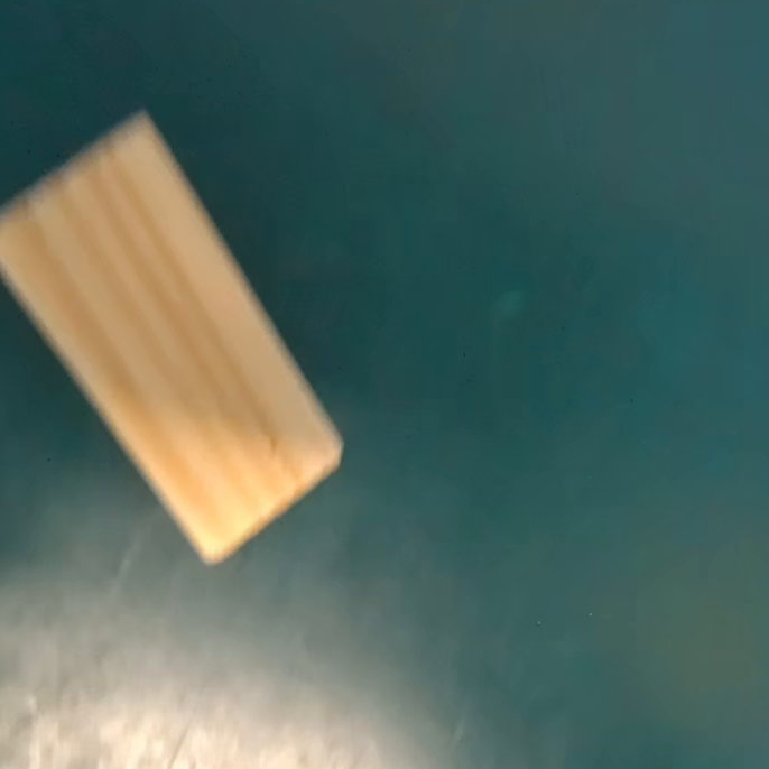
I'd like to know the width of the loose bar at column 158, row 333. Looks like 3.0 cm.
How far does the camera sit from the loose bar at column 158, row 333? Around 11.6 cm.
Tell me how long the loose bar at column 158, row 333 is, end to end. Maybe 6.1 cm.
